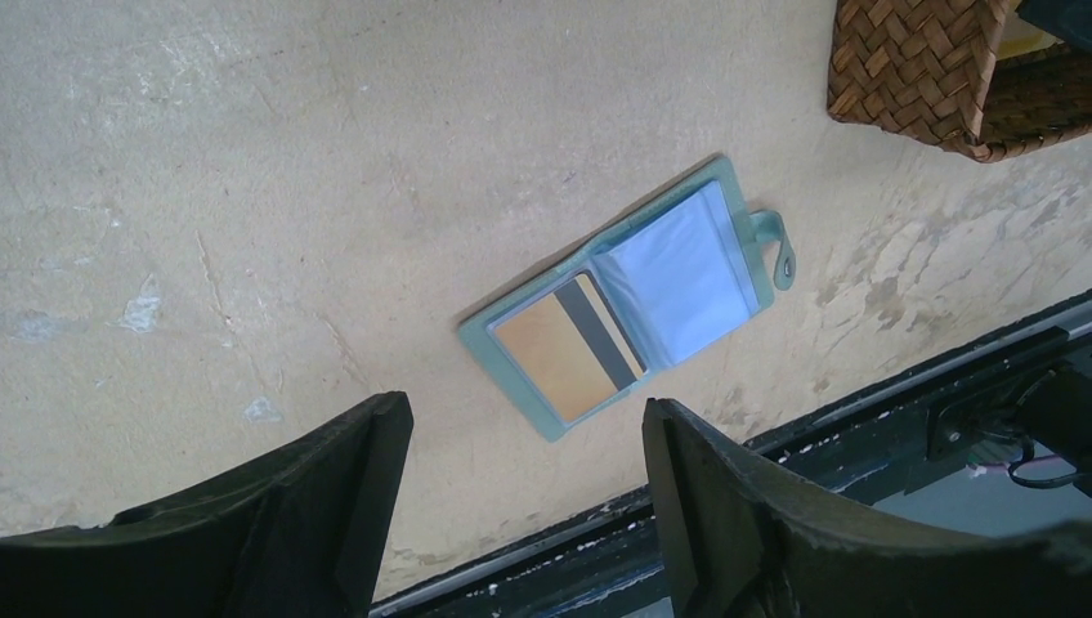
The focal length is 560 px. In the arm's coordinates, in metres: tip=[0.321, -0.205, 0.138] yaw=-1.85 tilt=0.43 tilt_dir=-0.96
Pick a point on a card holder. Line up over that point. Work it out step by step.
Card holder: at (632, 304)
Where the gripper would land: (459, 233)
Error right in the image ≈ 0.087 m
Error up in the image ≈ -0.046 m
Image right, in the arm's axes = (cos(yaw), sin(yaw)) = (cos(-1.85), sin(-1.85)) = (-0.276, -0.961)
Image up, in the arm's axes = (-sin(yaw), cos(yaw)) = (0.961, -0.276)
Move = error right * image right + error up * image up = 0.087 * (-0.276, -0.961) + (-0.046) * (0.961, -0.276) = (-0.068, -0.071) m
New position = tip + move = (0.321, -0.205) + (-0.068, -0.071) = (0.253, -0.276) m
Length of the move = sqrt((-0.068)^2 + (-0.071)^2) = 0.098 m
Lined up already (within 0.02 m)? 0.098 >= 0.02, so no
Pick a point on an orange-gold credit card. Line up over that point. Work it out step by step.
Orange-gold credit card: at (565, 354)
Where the gripper would land: (459, 233)
Error right in the image ≈ 0.051 m
Error up in the image ≈ -0.074 m
Image right, in the arm's axes = (cos(yaw), sin(yaw)) = (cos(-1.85), sin(-1.85)) = (-0.276, -0.961)
Image up, in the arm's axes = (-sin(yaw), cos(yaw)) = (0.961, -0.276)
Move = error right * image right + error up * image up = 0.051 * (-0.276, -0.961) + (-0.074) * (0.961, -0.276) = (-0.085, -0.029) m
New position = tip + move = (0.321, -0.205) + (-0.085, -0.029) = (0.236, -0.234) m
Length of the move = sqrt((-0.085)^2 + (-0.029)^2) = 0.090 m
Lined up already (within 0.02 m)? 0.090 >= 0.02, so no
